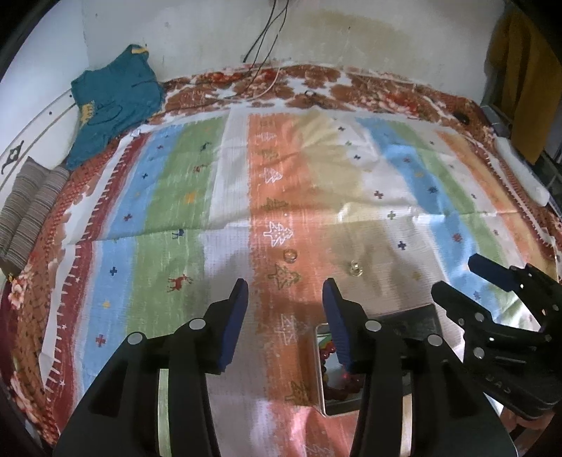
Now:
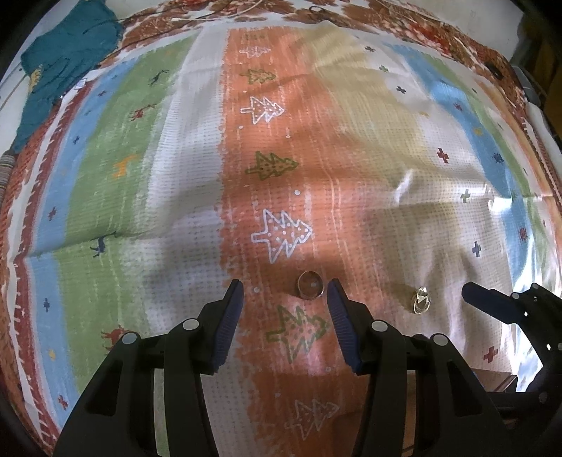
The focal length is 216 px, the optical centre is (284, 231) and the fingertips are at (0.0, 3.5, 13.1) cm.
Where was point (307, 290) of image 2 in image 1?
[289, 259]
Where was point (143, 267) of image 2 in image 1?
[207, 243]
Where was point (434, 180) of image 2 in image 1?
[364, 208]
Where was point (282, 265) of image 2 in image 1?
[277, 247]
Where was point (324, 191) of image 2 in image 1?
[298, 215]
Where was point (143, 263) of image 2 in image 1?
[207, 241]
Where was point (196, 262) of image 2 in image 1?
[236, 243]
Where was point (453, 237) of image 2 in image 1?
[380, 238]
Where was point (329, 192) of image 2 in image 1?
[301, 215]
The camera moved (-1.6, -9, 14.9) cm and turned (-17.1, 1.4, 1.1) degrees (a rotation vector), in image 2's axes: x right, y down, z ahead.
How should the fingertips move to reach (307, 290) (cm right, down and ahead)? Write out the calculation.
Match in image 1: (289, 259)
Lens distortion: small
Without the rotation = (289, 259) rotated by (17.1, -1.4, -1.1) degrees = (284, 194)
Disparity in y = 194 - 290 = -96 px
Pixels from centre = 194 - 231 = -37 px
Depth = (focal length · move down - pixels from centre · move ahead) / disparity = (216 · (-9) - (-37) · 14.9) / (-96) = (-1944 - (-551.3)) / (-96) = -1392.7 / (-96) = 14.5 cm
Right of the camera = (x - centre x) · depth / focal length = (307 - 284) · 14.5 / 216 = 1.5 cm
Down from the camera = (y - centre y) · depth / focal length = (290 - 231) · 14.5 / 216 = 4.0 cm
From the fingertips = (right, down, depth) - fingertips = (1.5, 4.0, 14.5) - (0.0, 3.5, 13.1) = (1.5, 0.5, 1.4) cm
Between the fingers? maybe
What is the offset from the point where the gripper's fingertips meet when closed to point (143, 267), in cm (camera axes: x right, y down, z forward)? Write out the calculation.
Match in image 1: (207, 243)
Lens distortion: noticeable, but triangulation still works here
Without the rotation = (207, 243) rotated by (17.1, -1.4, -1.1) degrees = (198, 179)
Disparity in y = 179 - 267 = -88 px
Pixels from centre = 179 - 231 = -52 px
Depth = (focal length · move down - pixels from centre · move ahead) / disparity = (216 · (-9) - (-52) · 14.9) / (-88) = (-1944 - (-774.8)) / (-88) = -1169.2 / (-88) = 13.3 cm
Right of the camera ≈ -10.4 cm
Down from the camera ≈ 2.6 cm
From the fingertips = (right, down, depth) - fingertips = (-10.4, 2.6, 13.3) - (0.0, 3.5, 13.1) = (-10.4, -0.9, 0.2) cm
Between the fingers? no
